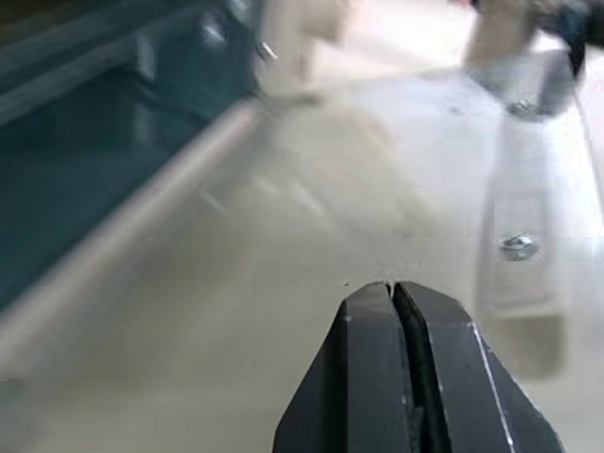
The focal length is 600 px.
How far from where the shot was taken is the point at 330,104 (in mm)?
398

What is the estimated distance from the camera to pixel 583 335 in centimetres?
25.5

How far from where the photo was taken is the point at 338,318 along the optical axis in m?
0.078

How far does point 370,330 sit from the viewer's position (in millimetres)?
74

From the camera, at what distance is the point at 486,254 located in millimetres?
291

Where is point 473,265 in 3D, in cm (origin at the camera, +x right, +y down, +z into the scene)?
(8.2, 1.9, 28.2)

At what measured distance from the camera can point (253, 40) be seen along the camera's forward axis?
327 millimetres

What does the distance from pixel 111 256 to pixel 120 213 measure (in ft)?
0.093

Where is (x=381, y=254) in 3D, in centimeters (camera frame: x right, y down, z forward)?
(3.7, 1.3, 27.7)

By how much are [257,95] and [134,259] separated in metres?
0.159

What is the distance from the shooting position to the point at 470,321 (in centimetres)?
7.5

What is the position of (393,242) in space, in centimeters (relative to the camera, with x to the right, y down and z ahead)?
(4.4, 0.8, 28.7)

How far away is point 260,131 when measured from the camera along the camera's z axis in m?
0.349

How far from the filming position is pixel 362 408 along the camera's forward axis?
2.51 inches
